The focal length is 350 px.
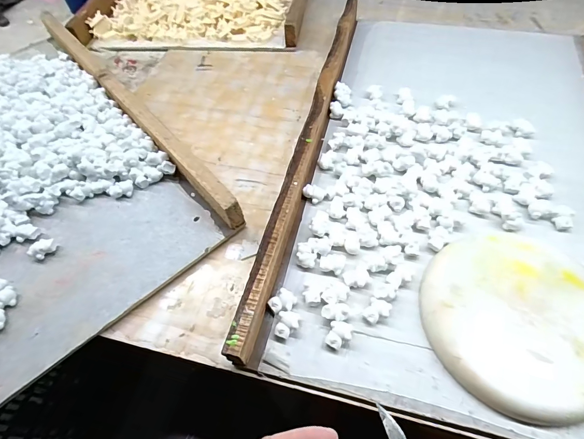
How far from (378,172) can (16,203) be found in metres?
0.41

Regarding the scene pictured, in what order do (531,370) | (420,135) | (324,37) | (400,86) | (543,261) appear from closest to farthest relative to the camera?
(531,370), (543,261), (420,135), (400,86), (324,37)

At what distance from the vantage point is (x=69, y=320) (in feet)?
1.13

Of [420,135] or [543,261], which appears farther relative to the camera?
[420,135]

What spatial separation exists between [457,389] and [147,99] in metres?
0.54

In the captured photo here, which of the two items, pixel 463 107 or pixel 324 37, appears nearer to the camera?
pixel 463 107

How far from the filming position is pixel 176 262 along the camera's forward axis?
14.66 inches

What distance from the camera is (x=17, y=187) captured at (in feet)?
1.36

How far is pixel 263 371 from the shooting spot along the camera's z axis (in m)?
0.31

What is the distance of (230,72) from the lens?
571 mm

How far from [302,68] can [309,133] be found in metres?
0.20

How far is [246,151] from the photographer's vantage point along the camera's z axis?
466 mm

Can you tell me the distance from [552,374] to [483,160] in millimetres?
234

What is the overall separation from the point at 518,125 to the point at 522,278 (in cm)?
21.9

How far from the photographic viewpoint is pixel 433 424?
0.949ft

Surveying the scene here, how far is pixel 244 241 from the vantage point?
38.8 cm

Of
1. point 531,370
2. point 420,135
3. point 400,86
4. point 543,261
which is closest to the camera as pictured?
point 531,370

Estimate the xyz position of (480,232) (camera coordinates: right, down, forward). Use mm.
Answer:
(193, 13, 356)

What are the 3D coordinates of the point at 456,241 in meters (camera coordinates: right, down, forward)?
(0.167, 0.022, 0.354)

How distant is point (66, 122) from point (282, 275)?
371mm

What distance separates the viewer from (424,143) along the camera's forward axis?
0.43 m

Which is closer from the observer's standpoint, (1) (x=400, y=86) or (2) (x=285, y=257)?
(2) (x=285, y=257)

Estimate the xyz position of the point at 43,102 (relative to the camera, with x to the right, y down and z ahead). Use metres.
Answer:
(-0.353, -0.167, 0.508)
